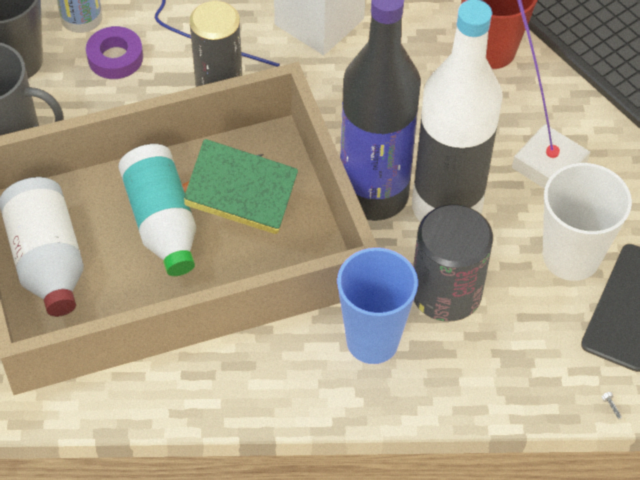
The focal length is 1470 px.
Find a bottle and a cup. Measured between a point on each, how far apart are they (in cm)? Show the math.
Bottle: at (43, 242), depth: about 145.9 cm
Cup: at (584, 210), depth: about 152.1 cm
Offset across the image: about 55.0 cm
Depth offset = 152.1 - 145.9 = 6.2 cm
Straight-line distance = sqrt(offset across the image^2 + depth offset^2) = sqrt(55.0^2 + 6.2^2) = 55.3 cm
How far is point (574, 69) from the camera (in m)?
1.676
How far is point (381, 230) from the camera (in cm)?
155.4
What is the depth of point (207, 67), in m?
1.569
